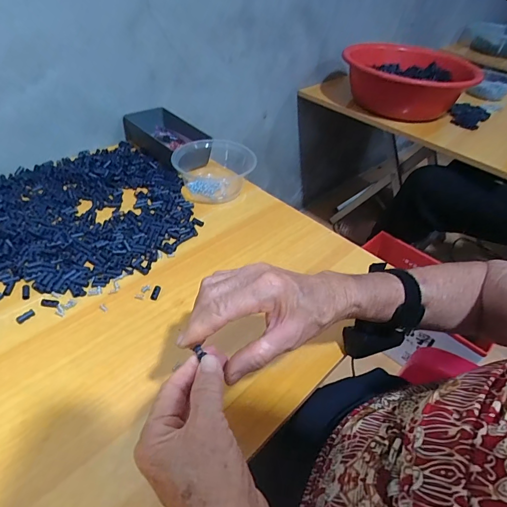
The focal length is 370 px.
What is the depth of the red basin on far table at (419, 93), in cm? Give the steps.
Edges: (342, 56), (483, 75)
Actual span ≈ 39.2 cm
Span in the image = √((483 − 342)² + (75 − 56)²) = 142 px
Depth = focal length × actual span / span in the image = 370 × 39.2 / 142 = 102.1 cm
